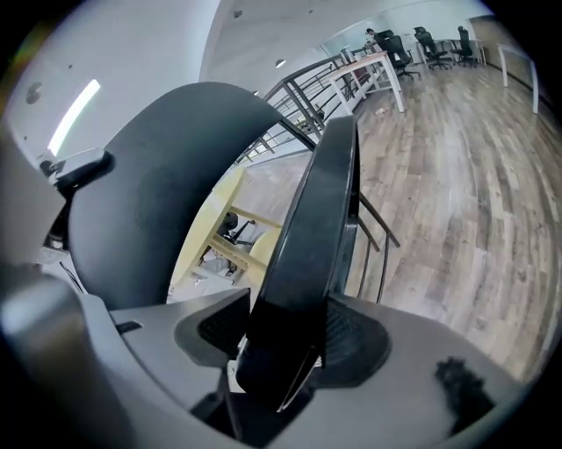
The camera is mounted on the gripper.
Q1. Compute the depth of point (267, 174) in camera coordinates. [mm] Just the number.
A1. 2405

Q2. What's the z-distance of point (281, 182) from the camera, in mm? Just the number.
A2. 1830

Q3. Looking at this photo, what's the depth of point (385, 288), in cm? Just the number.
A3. 52.7

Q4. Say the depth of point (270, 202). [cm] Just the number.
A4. 174.9

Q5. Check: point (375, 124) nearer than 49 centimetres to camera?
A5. No

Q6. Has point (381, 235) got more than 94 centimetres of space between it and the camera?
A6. No

